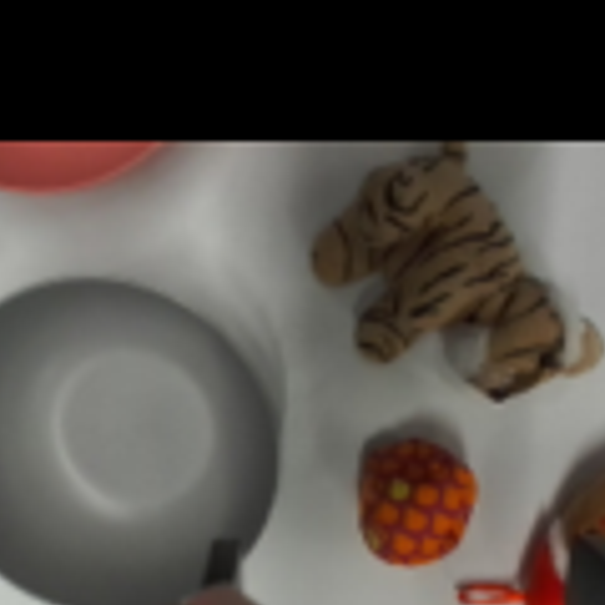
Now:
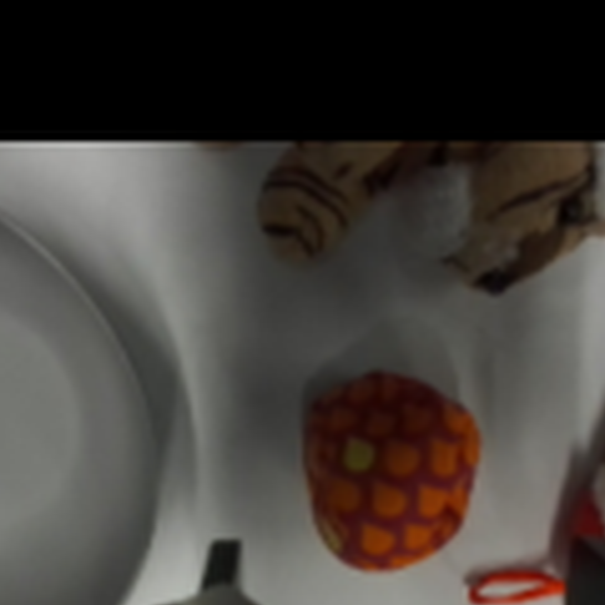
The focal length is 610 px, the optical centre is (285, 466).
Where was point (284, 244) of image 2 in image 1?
[368, 353]
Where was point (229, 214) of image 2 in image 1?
[333, 324]
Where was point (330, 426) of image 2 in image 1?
[382, 468]
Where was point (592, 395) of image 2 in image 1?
[556, 470]
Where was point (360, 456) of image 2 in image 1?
[400, 490]
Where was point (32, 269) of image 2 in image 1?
[206, 345]
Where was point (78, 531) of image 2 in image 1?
[198, 516]
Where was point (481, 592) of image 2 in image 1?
[467, 595]
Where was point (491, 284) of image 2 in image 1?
[495, 396]
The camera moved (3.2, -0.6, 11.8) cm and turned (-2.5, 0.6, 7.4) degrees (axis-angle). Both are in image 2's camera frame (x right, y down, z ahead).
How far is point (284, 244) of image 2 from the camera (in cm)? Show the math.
In image 1: (368, 353)
Lens distortion: small
Without the rotation = (368, 353) rotated by (2.5, -0.6, -7.4) degrees = (345, 316)
Disparity in y = 316 − 244 = 72 px
Pixels from centre = 316 − 466 = -150 px
Depth = (focal length × move down − pixels from centre × move ahead) / disparity = (610 × (-0.6) − (-150) × 11.8) / 72 = (-366 − (-1770)) / 72 = 1404 / 72 = 19.5 cm
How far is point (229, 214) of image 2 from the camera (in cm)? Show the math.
In image 1: (333, 324)
Lens distortion: small
Without the rotation = (333, 324) rotated by (2.5, -0.6, -7.4) degrees = (306, 291)
Disparity in x = 306 − 229 = 77 px
Pixels from centre = 306 − 285 = 21 px
Depth = (focal length × move right − pixels from centre × move ahead) / disparity = (610 × 3.2 − 21 × 11.8) / 77 = (1952 − 247.8) / 77 = 1704.2 / 77 = 22.1 cm
